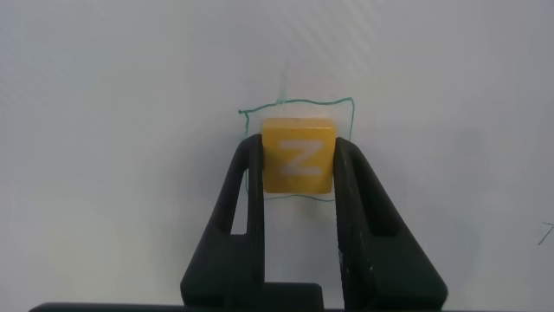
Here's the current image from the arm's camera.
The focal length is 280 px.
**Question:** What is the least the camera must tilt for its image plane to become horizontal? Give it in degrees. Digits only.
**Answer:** 22

